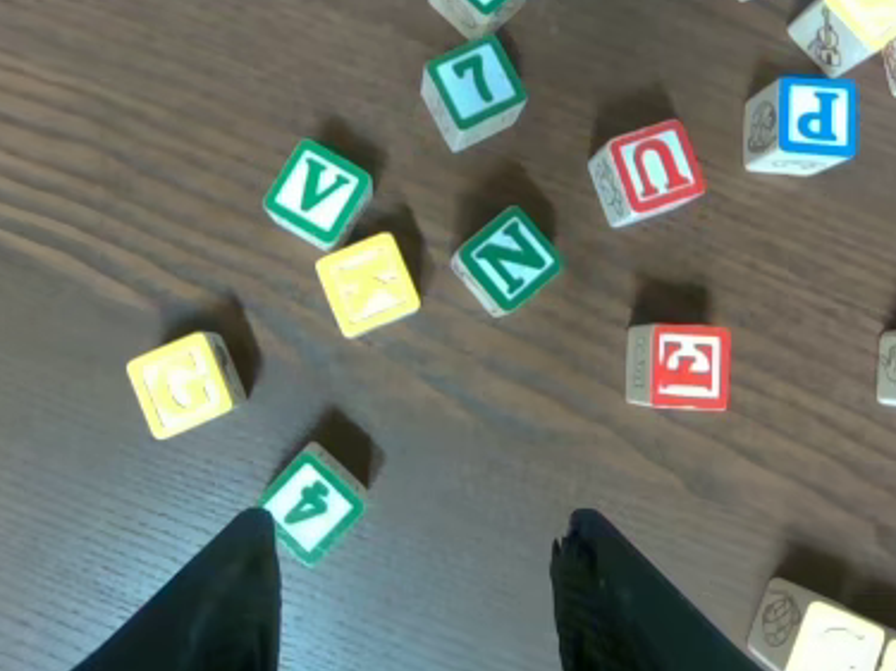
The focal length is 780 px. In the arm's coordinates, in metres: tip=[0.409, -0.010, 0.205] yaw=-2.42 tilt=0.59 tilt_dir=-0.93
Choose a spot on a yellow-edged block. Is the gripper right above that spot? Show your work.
Yellow-edged block: at (366, 278)
Going straight down, the gripper lands at: (378, 434)
Offset right in the picture ≈ -0.007 m
Offset up in the picture ≈ 0.058 m
Picture right, in the arm's axes = (cos(yaw), sin(yaw)) = (cos(-2.42), sin(-2.42)) = (-0.751, -0.661)
Picture up, in the arm's axes = (-sin(yaw), cos(yaw)) = (0.661, -0.751)
Move = offset right × picture right + offset up × picture up = -0.007 × (-0.751, -0.661) + 0.058 × (0.661, -0.751) = (0.044, -0.039) m
Target = tip + move = (0.409, -0.010) + (0.044, -0.039) = (0.453, -0.049) m
Distance to move = √(0.044² + (-0.039)²) = 0.059 m
Lined up (within 0.02 m)? 0.059 ≥ 0.02, so no
